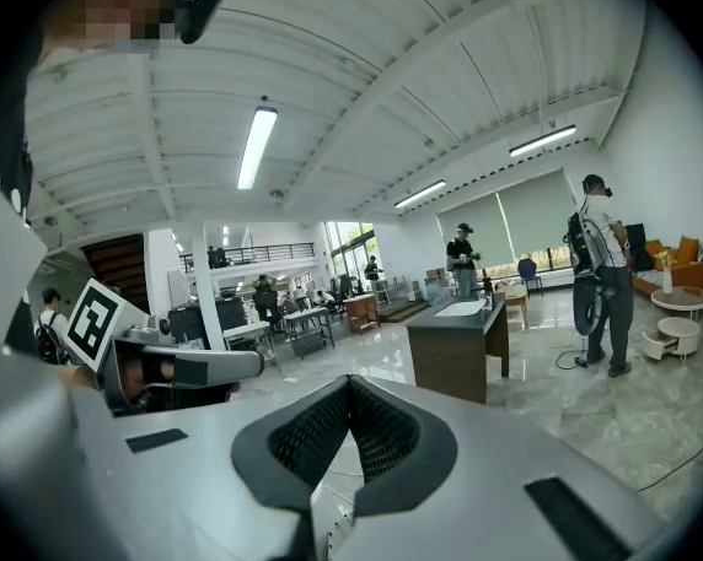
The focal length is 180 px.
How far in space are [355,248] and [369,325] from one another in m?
2.553

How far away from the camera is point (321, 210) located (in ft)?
13.018

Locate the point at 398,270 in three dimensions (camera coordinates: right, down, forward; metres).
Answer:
(1.586, -0.335, 6.074)

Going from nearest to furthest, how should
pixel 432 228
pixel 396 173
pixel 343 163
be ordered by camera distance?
pixel 343 163, pixel 396 173, pixel 432 228

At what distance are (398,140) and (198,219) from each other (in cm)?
332.6

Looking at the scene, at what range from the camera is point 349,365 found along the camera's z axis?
243.6 cm

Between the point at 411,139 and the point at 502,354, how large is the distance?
2869 mm

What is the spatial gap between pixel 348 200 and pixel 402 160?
1.515 m

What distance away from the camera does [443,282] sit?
471.6 cm

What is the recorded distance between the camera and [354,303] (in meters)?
3.833

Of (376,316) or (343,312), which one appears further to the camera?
(343,312)

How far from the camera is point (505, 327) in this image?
1213 millimetres

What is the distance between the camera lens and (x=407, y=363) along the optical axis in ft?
6.776

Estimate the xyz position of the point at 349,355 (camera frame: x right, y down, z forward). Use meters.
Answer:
(-0.030, 1.196, 2.810)

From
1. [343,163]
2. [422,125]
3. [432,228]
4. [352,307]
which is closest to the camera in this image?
[422,125]

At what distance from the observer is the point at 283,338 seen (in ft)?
13.344

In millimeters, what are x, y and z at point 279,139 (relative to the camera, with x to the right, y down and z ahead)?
(-839, -1656, 1784)

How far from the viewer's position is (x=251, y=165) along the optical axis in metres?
1.688

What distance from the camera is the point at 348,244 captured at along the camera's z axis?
18.867 ft

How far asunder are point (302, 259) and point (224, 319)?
131.12 inches

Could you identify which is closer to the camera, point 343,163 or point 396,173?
point 343,163

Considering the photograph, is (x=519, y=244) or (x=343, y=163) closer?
(x=343, y=163)

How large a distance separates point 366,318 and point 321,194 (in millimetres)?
2859
